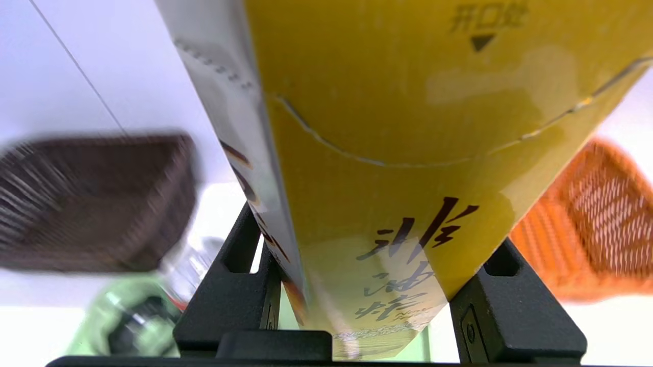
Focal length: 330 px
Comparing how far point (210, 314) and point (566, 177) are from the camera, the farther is point (566, 177).
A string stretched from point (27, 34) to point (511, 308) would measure 53.0 cm.
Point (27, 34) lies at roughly 37.7 cm from the camera.
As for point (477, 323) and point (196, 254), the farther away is point (196, 254).
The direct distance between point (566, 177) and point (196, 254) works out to 47.8 cm.
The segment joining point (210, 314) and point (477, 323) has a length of 6.6 cm.
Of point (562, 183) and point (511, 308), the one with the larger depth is point (562, 183).
